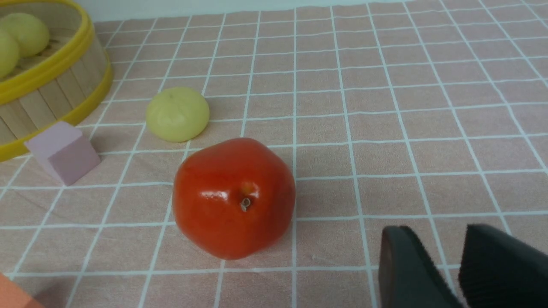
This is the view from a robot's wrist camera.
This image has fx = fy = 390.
Operator: How far into the scene is pixel (506,211), counting from the camera?
a: 27.9cm
b: 222.8cm
c: 111.5cm
d: 55.8cm
Robot: a
Operator: Relative to the camera, is pixel (376,108) farther off than pixel (241,243)?
a: No
b: Yes
Robot: b
Operator: From where this photo was taken, how far away is pixel (375,254)?
a: 26.3cm
b: 13.8cm
c: 7.2cm
Robot: a
Operator: Distance of pixel (504,250) from camera < 20cm?
a: No
b: Yes
Robot: b
Operator: What depth does the camera see pixel (75,84) at?
a: 4.1cm
b: 18.0cm
c: 8.6cm
d: 37.6cm
Robot: d
Operator: Estimate the distance between the camera and pixel (504,85).
a: 83.2cm
b: 17.4cm
c: 7.9cm
d: 38.0cm
Robot: d
